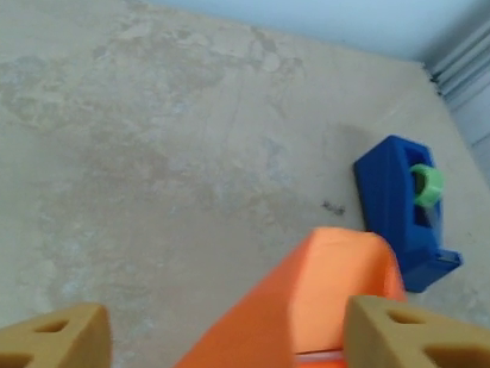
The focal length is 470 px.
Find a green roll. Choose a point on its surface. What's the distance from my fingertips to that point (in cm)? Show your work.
Where the fingertips would meet: at (223, 318), depth ≈ 9.4 cm
Green roll: at (427, 176), depth ≈ 47.7 cm
Forward = object depth - fingertip depth = 47.7 - 9.4 = 38.3 cm
Right of the fingertips ≈ 21.3 cm
Down from the fingertips ≈ -0.6 cm
Distance = √(forward² + right² + down²) = √(38.3² + 21.3² + (-0.6)²) = 43.8 cm
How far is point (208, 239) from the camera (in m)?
0.407
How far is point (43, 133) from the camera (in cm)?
39.0
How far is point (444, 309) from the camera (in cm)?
49.3
